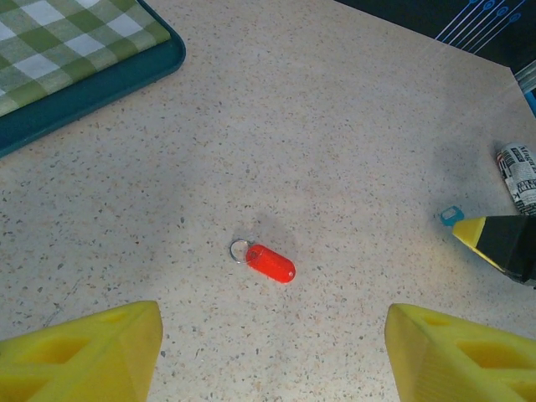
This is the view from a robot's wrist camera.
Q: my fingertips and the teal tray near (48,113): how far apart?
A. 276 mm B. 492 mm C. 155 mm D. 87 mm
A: A
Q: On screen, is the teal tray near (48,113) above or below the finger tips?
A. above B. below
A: A
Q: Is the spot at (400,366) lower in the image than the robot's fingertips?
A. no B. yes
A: B
